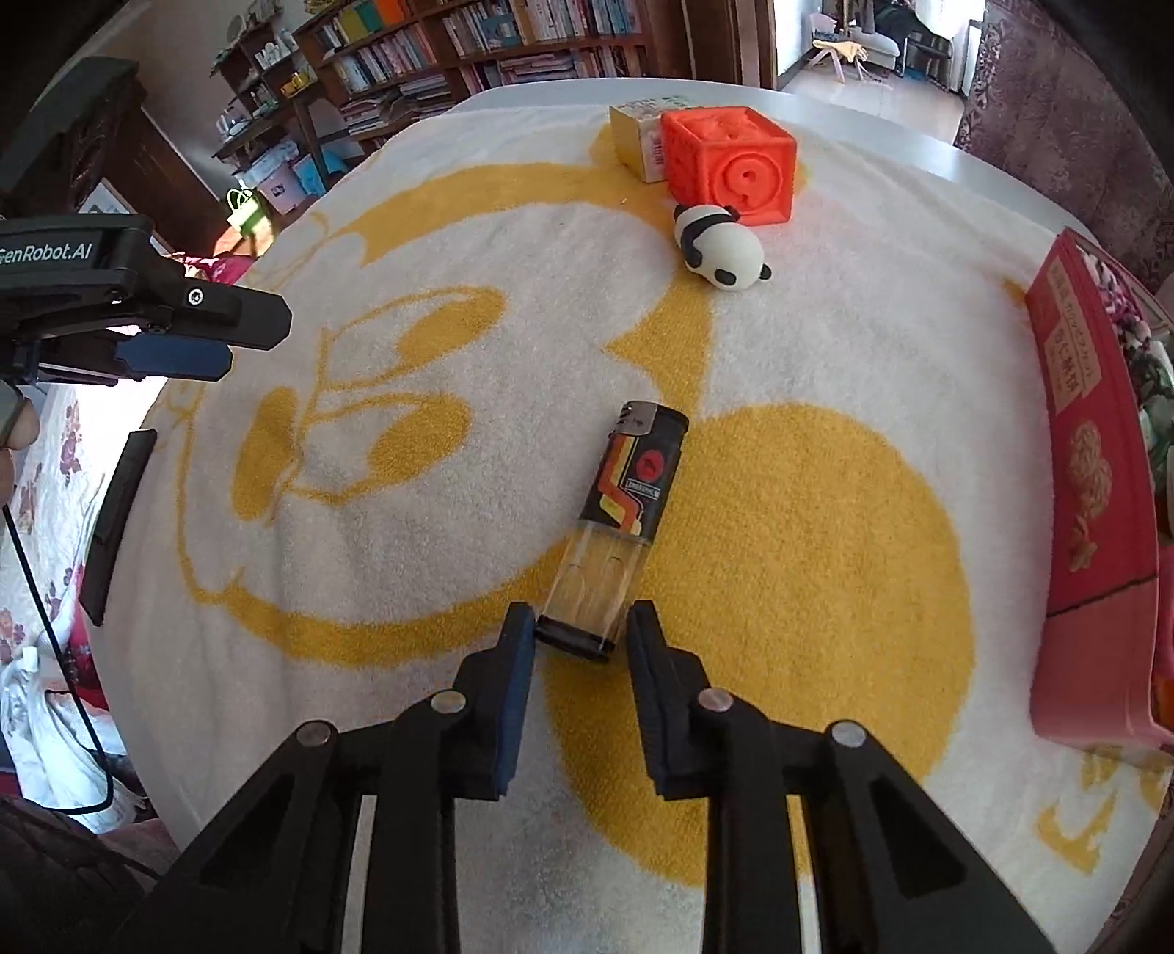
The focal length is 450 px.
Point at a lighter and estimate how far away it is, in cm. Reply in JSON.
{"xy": [580, 621], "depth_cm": 11.9}
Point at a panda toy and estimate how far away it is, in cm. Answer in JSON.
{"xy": [719, 249], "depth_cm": 15.3}
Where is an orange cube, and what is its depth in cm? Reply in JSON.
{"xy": [723, 153], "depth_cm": 15.1}
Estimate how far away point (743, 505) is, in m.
0.134
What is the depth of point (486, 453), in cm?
16.0
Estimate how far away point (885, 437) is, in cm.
13.2
